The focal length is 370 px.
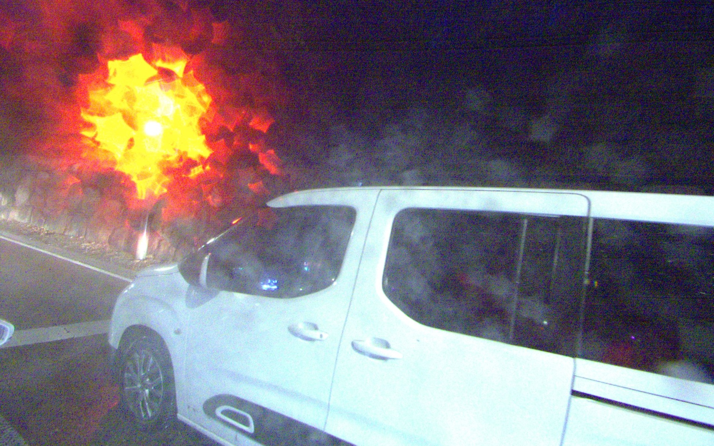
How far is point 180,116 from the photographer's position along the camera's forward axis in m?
8.59

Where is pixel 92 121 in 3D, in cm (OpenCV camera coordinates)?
(-1319, -531, 1818)

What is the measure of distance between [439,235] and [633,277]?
708 millimetres

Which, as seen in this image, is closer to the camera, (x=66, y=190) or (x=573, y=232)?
(x=573, y=232)

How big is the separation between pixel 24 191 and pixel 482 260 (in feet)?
56.4

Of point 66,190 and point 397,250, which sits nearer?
point 397,250

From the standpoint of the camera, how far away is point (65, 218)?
11.3m

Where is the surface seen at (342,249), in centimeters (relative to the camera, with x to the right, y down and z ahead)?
(-9, 9, 211)

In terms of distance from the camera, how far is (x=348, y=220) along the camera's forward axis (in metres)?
1.90

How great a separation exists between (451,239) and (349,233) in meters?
0.54

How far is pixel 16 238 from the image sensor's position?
34.3 feet

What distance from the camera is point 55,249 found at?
9.21 metres

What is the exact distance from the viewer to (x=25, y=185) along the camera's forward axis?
1336 centimetres

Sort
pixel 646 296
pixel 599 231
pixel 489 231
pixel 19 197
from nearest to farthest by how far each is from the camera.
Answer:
pixel 646 296 < pixel 599 231 < pixel 489 231 < pixel 19 197

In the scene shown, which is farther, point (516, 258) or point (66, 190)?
point (66, 190)

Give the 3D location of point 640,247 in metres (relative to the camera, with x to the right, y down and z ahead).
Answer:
(0.99, 0.05, 1.29)

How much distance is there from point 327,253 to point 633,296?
55.1 inches

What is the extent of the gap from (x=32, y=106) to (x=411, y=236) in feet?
92.1

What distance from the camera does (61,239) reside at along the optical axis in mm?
10249

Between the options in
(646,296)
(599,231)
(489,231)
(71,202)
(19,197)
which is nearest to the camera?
(646,296)

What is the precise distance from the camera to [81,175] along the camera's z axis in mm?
11510

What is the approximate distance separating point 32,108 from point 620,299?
1131 inches

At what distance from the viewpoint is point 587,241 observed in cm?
137
